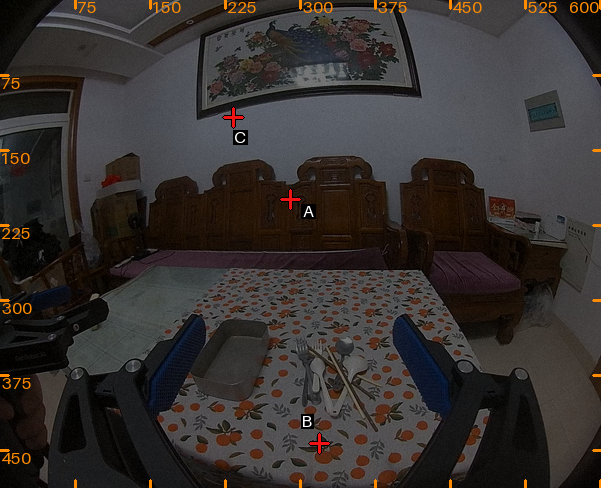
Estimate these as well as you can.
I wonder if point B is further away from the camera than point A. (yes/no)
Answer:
No.
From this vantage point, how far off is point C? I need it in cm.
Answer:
About 157.7 centimeters from the camera.
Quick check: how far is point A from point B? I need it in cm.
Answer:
Best guess: 150.7 centimeters.
